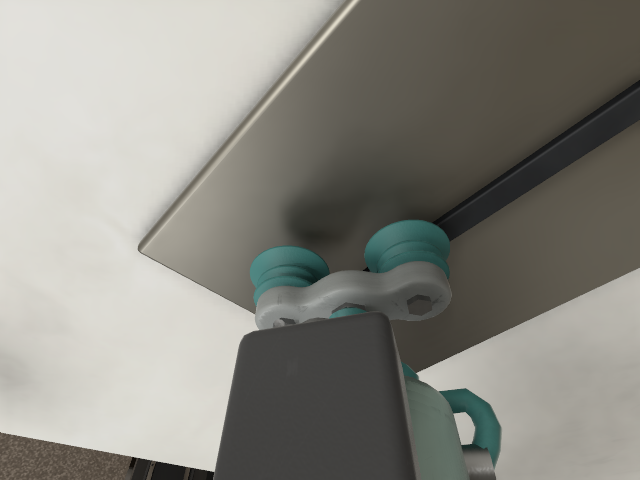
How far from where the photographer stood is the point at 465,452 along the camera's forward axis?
0.300 feet

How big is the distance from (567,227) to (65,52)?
202 mm

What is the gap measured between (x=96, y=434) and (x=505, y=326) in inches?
13.14

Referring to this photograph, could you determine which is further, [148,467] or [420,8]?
[148,467]

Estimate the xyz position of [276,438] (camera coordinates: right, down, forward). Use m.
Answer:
(-0.007, 0.032, 0.062)

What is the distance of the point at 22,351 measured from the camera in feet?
0.795

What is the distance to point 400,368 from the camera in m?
0.074

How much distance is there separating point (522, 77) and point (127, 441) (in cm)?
38.8

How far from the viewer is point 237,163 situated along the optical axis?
14.4 centimetres

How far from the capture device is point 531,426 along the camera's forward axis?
0.313 meters

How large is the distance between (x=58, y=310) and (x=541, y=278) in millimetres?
256

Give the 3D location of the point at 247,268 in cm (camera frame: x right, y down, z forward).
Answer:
(-3.4, 1.3, 18.1)

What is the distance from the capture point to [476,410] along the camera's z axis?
98 mm

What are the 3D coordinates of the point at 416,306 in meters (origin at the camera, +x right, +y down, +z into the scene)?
(0.032, 0.022, 0.129)

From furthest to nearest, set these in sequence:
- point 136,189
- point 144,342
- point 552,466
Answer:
point 552,466 > point 144,342 > point 136,189

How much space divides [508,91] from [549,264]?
0.092m

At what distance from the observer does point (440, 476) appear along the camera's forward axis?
7.7 cm

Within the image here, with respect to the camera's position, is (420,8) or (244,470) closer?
(244,470)

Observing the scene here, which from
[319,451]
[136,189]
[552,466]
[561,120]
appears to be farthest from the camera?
[552,466]

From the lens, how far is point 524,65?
12.1 cm

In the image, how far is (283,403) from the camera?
0.066 m

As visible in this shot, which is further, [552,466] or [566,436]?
[552,466]

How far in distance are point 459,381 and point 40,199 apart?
0.265 m
